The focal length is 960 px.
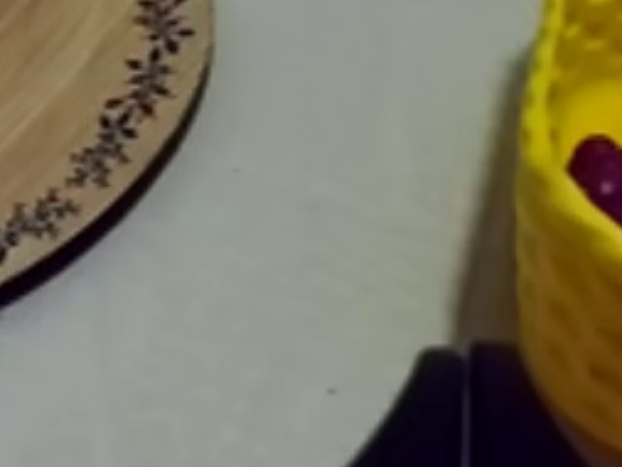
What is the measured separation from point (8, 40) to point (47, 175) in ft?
0.281

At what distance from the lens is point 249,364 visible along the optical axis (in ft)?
1.002

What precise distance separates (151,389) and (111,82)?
0.130 metres

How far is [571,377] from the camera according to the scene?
27.1 centimetres

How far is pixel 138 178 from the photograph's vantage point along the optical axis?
1.094 feet

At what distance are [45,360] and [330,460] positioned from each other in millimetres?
96

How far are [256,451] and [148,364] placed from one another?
0.147 feet

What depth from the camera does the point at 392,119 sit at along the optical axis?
0.379 metres

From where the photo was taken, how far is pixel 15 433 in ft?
0.925

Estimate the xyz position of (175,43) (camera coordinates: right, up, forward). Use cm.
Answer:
(-5.6, 7.5, 37.8)

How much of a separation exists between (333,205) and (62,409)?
0.124 m

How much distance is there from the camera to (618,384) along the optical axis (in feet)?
0.834

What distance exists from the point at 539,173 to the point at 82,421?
0.518 ft

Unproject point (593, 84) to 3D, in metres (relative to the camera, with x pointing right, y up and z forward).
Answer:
(0.120, 0.064, 0.393)

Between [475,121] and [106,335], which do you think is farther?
[475,121]

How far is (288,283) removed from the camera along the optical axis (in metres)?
0.326

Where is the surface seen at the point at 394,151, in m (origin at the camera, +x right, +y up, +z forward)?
(0.032, 0.032, 0.368)

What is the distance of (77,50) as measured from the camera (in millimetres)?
380

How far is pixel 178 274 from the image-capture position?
0.325 meters
